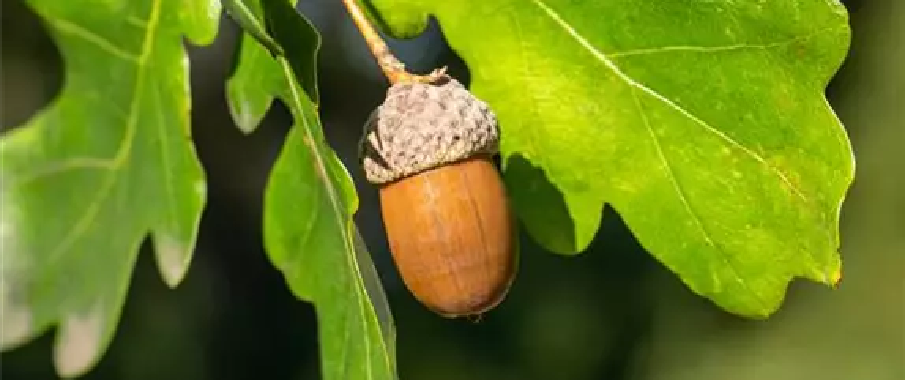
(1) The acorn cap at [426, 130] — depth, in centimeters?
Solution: 35.7 cm
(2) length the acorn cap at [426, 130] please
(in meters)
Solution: 0.017 m
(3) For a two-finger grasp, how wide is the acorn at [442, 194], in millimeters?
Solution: 15 mm
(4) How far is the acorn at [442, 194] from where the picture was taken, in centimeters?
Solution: 35.8 cm
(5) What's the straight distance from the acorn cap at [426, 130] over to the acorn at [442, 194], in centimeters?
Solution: 0.8 cm
